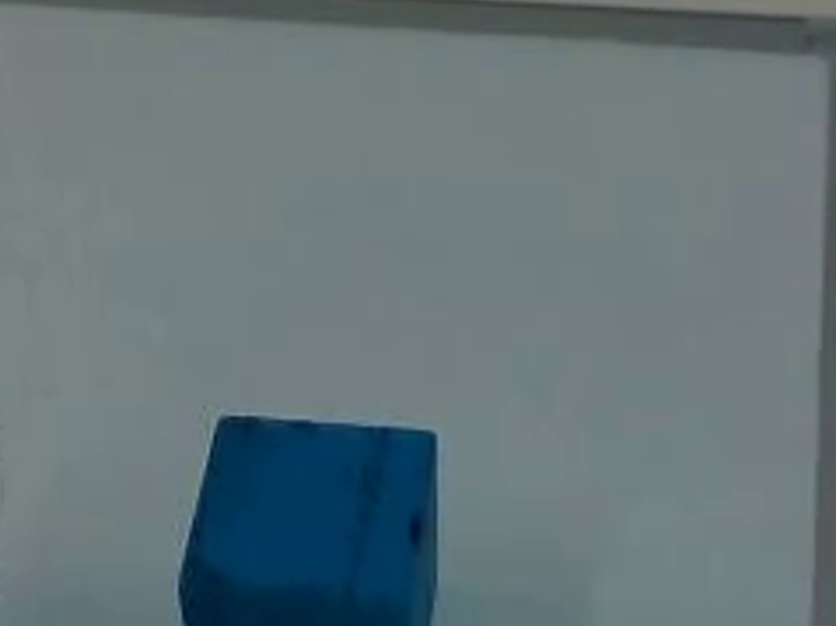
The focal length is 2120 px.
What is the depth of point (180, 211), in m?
0.594
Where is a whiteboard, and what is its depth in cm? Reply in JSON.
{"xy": [117, 222], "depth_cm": 59.3}
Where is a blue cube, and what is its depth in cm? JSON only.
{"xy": [313, 557], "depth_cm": 43.9}
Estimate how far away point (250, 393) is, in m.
0.546
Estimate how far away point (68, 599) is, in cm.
50.2
